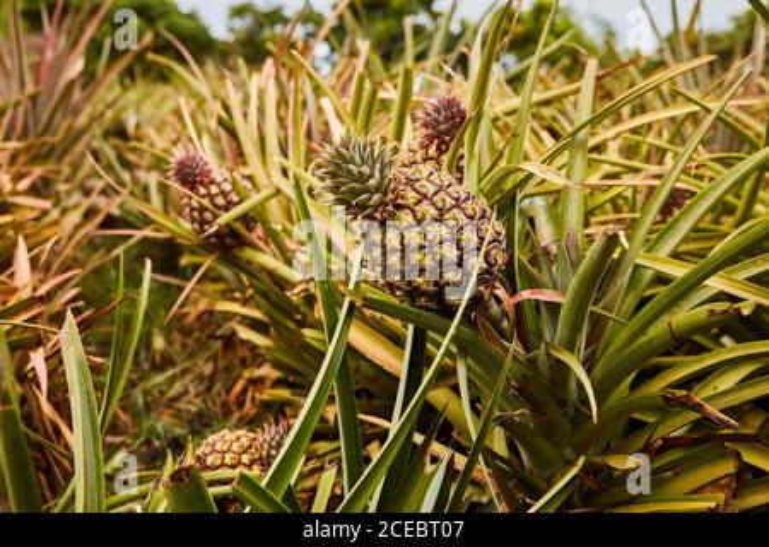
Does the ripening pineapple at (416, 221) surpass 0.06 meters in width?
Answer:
yes
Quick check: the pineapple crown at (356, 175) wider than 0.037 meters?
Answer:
yes
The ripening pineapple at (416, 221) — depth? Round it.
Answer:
1.4 meters
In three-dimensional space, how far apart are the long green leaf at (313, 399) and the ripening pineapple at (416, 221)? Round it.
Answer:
0.2 meters
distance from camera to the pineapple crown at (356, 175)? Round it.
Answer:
1.4 meters
